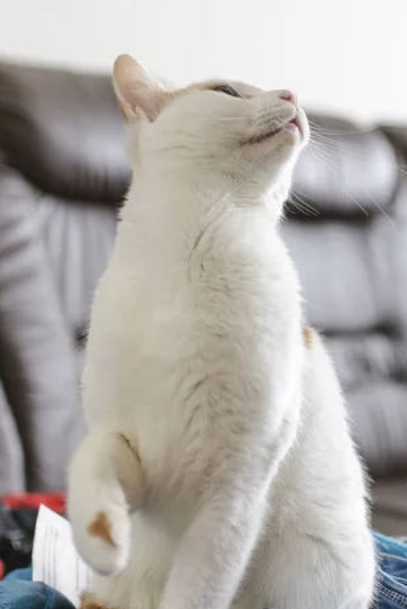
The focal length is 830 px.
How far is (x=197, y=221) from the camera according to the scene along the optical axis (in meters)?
0.77

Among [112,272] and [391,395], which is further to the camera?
[391,395]

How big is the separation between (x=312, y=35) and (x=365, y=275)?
0.71 m

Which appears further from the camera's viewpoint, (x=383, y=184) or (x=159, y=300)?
(x=383, y=184)

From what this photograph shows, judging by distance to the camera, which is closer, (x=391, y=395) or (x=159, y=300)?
(x=159, y=300)

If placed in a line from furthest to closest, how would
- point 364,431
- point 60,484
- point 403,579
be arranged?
1. point 364,431
2. point 60,484
3. point 403,579

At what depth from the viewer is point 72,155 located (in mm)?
1393

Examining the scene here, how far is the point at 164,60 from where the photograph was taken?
184cm

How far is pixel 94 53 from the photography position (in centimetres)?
173

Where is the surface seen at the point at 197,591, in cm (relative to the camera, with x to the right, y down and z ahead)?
(0, 22, 65)

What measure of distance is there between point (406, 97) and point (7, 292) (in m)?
1.55

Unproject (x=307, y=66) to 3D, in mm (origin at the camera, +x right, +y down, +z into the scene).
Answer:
(271, -622, 2154)

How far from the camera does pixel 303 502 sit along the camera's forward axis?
2.51 ft

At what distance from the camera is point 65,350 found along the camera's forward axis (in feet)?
4.46

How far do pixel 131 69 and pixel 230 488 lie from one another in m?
0.45

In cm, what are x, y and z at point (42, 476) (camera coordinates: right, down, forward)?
(-24, 26, 128)

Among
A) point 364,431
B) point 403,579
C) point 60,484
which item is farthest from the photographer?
point 364,431

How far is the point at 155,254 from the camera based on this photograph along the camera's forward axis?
764mm

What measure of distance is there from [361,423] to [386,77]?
114 cm

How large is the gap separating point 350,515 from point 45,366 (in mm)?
662

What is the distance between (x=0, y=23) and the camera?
62.6 inches

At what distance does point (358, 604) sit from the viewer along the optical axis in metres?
0.79

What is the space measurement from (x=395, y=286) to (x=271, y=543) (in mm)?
1253
